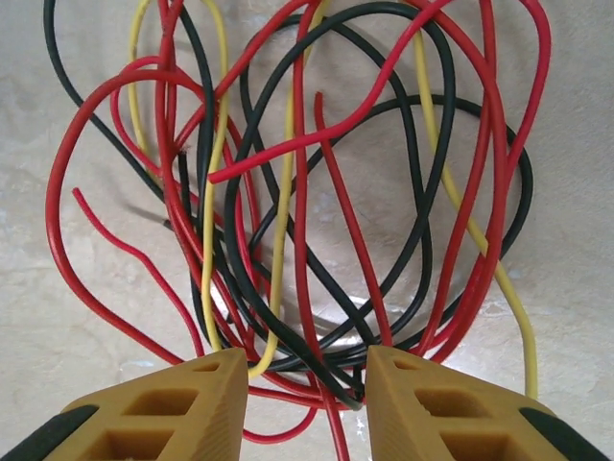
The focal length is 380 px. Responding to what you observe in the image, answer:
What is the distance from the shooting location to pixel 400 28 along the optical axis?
0.416 feet

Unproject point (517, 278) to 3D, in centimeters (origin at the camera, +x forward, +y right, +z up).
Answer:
(12.9, 7.3, -1.7)

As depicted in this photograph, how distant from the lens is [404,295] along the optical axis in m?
0.14

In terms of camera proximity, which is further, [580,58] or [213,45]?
[213,45]

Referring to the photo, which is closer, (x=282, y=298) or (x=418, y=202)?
(x=418, y=202)

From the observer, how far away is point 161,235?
167mm

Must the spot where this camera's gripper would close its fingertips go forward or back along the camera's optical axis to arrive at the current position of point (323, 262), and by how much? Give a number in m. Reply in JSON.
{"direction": "forward", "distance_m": 0.054}

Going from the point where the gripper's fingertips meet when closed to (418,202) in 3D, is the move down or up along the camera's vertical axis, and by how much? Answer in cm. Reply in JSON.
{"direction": "up", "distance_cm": 4.3}

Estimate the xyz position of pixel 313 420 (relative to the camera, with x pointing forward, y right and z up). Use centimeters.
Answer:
(16.0, 0.4, -8.2)

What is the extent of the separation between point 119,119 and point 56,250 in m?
0.07

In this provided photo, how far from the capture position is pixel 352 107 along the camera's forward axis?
0.14m

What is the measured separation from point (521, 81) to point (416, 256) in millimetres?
66

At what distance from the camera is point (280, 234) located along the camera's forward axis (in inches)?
4.39

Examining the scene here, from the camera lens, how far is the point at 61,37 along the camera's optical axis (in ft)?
0.54

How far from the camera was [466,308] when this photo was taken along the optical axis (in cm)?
10.9

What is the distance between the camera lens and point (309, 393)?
0.480 ft

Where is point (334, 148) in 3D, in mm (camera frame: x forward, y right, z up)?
(139, 11, 29)

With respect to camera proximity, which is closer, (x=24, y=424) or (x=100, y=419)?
(x=100, y=419)

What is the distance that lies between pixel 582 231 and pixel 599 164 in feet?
0.07

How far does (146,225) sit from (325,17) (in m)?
0.11

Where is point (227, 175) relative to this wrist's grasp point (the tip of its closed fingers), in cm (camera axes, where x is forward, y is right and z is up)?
(0.7, -2.1, 4.8)

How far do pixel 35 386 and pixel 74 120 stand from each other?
0.18 metres

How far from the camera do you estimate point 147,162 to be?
154 mm

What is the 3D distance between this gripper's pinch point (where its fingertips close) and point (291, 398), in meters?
0.07

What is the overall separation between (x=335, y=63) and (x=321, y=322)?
9.8 centimetres

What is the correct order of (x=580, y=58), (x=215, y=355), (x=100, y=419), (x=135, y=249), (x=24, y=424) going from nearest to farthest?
(x=100, y=419)
(x=215, y=355)
(x=580, y=58)
(x=135, y=249)
(x=24, y=424)

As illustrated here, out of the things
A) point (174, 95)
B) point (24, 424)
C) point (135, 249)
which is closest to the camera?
point (174, 95)
